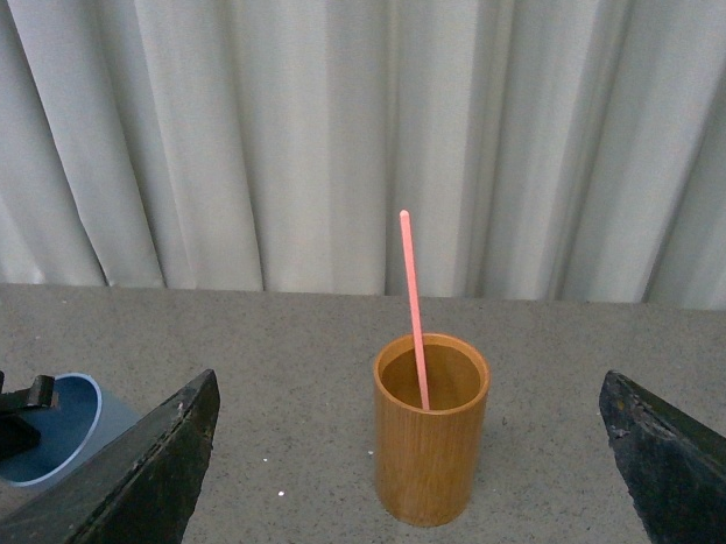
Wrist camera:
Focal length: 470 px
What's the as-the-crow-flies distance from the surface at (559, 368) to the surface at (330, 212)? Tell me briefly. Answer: ~32.4cm
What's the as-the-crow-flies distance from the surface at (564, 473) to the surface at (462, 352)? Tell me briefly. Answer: ~16.0cm
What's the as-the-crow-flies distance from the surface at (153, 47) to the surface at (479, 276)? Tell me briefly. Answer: ~49.8cm
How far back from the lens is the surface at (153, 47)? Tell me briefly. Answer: 47.8cm from the camera.
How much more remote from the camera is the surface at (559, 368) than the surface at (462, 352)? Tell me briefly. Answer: Close to 16.5cm.
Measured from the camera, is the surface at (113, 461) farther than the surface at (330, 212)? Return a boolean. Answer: False
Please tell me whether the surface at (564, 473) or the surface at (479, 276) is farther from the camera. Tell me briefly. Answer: Probably the surface at (479, 276).
